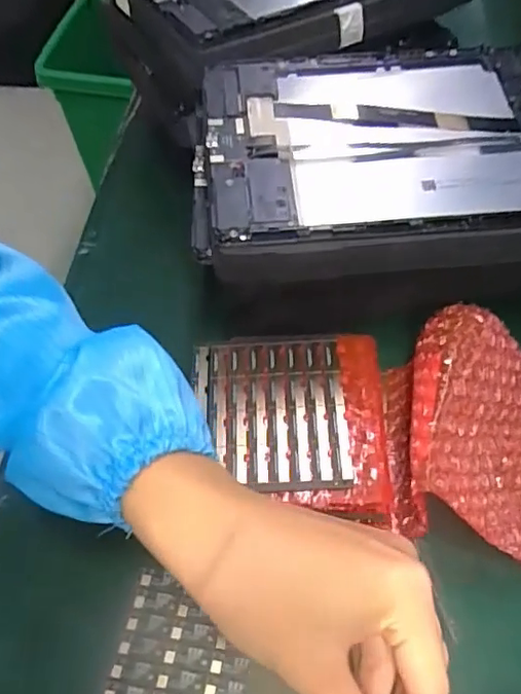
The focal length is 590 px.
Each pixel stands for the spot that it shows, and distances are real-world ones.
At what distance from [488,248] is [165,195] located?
0.911 feet

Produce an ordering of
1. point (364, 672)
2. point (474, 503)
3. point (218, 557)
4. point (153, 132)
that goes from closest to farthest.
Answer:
point (218, 557) → point (364, 672) → point (474, 503) → point (153, 132)

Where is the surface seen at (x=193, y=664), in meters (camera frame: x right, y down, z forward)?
(-0.035, 0.169, 0.292)

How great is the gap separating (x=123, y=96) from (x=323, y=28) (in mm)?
566

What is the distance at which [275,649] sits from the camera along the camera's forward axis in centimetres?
21.9

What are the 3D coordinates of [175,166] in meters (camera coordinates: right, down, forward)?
(-0.069, -0.142, 0.507)

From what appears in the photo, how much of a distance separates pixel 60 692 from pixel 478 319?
11.90 inches

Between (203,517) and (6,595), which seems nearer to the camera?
(203,517)

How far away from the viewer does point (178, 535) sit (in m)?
0.234

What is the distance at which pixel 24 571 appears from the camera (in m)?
0.331

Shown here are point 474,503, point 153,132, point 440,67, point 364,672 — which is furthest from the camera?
point 153,132

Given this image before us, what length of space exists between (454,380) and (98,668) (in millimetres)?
242

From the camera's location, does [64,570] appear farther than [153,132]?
No

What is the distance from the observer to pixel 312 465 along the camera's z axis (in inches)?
13.29

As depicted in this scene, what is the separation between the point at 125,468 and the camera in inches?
9.77

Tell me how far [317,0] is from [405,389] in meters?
0.277

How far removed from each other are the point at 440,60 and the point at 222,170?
16.8 centimetres

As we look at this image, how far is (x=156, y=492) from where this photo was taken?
245mm

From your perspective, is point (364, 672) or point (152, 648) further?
point (152, 648)

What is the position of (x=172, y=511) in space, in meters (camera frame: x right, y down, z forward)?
(-0.037, 0.071, 0.240)

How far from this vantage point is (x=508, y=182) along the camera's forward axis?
1.102ft

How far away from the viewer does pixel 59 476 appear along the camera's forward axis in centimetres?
25.8

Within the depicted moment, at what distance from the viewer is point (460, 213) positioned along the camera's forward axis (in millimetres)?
324
